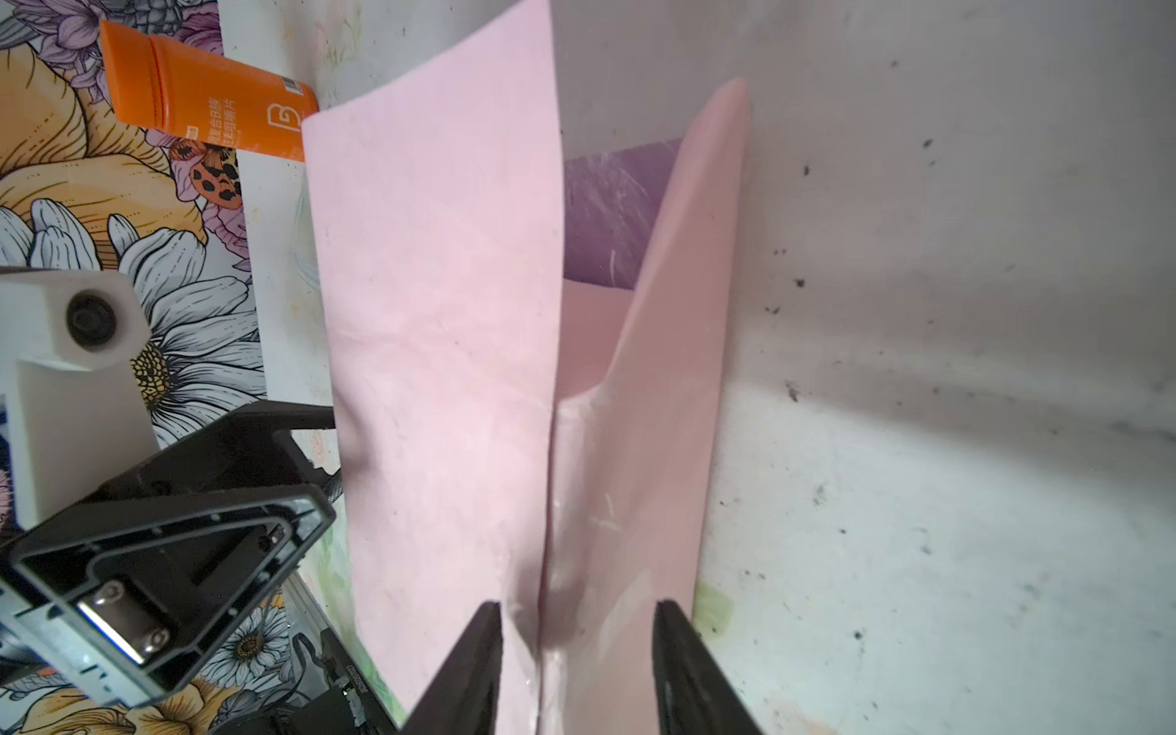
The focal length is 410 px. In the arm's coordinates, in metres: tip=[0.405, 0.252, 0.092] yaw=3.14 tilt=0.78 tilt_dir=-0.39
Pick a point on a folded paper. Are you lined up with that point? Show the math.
Folded paper: at (438, 319)
Going straight down, the gripper lands at: (572, 624)
Gap right in the picture ≈ -0.030 m
Gap up in the picture ≈ 0.064 m
Picture right, in the arm's axes = (cos(yaw), sin(yaw)) = (cos(3.14), sin(3.14)) = (-1.000, 0.002)
Picture up, in the arm's axes = (-sin(yaw), cos(yaw)) = (-0.002, -1.000)
Move = gap right × picture right + gap up × picture up = -0.030 × (-1.000, 0.002) + 0.064 × (-0.002, -1.000) = (0.030, -0.064) m
Target = tip + move = (0.405, 0.252) + (0.030, -0.064) = (0.435, 0.188) m
Distance to move = √(0.030² + (-0.064)²) = 0.071 m
Lined up (within 0.02 m)? 0.071 ≥ 0.02, so no
